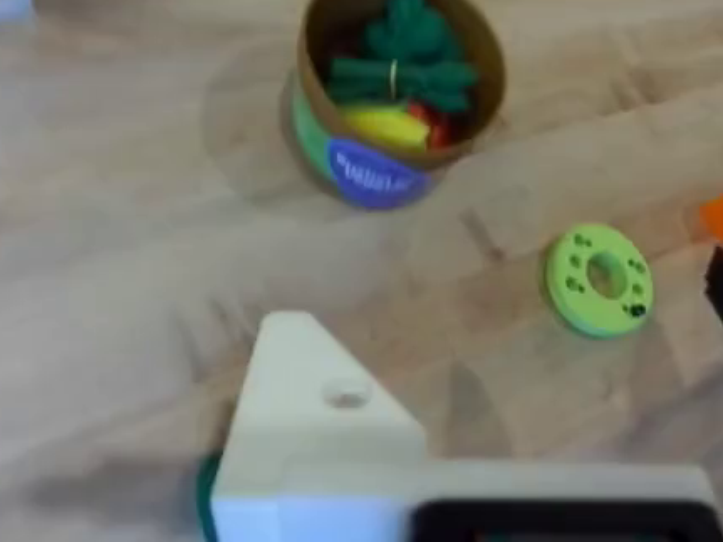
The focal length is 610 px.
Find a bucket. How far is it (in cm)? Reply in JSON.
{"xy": [381, 175], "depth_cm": 38.6}
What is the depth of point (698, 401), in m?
0.485
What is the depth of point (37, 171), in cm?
37.8
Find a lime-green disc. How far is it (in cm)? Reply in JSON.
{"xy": [601, 284], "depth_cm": 49.2}
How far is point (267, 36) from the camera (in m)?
0.468
